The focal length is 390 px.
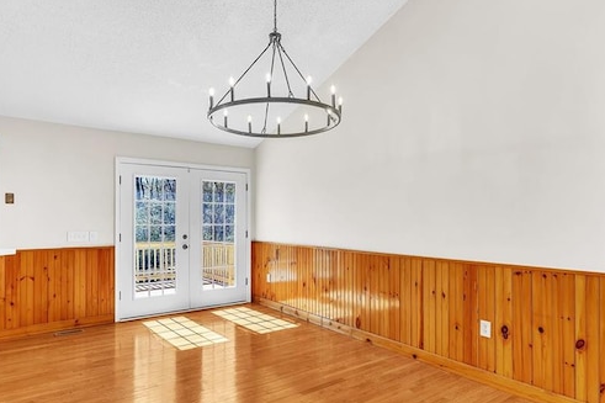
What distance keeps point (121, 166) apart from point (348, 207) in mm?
2902

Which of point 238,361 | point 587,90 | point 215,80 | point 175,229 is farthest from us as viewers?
point 175,229

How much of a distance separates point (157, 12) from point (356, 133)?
86.7 inches

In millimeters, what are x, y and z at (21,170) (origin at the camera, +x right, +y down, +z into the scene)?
(-3141, -341, 4263)

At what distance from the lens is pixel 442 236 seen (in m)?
3.38

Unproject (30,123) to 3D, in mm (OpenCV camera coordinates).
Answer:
(-3097, -879, 4362)

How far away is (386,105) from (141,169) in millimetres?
3173

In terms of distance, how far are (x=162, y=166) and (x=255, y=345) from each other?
8.92ft

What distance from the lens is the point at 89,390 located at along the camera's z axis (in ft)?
9.18

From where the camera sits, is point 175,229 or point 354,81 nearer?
point 354,81

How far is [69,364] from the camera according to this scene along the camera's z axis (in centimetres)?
332

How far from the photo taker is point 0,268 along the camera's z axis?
3869mm

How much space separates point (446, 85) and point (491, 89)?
15.5 inches

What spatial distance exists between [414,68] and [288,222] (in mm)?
2519

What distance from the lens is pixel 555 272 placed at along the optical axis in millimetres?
2693

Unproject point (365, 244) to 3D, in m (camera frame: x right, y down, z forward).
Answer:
(0.66, 0.46, 4.11)

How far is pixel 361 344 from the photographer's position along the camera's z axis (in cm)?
394

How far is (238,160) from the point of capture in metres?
5.92

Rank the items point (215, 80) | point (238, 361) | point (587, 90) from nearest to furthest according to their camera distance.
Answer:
point (587, 90) → point (238, 361) → point (215, 80)

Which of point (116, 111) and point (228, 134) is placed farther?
point (228, 134)

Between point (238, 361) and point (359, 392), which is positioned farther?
point (238, 361)

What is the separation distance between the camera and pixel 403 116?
3.75m

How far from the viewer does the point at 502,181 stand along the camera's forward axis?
3.00 metres
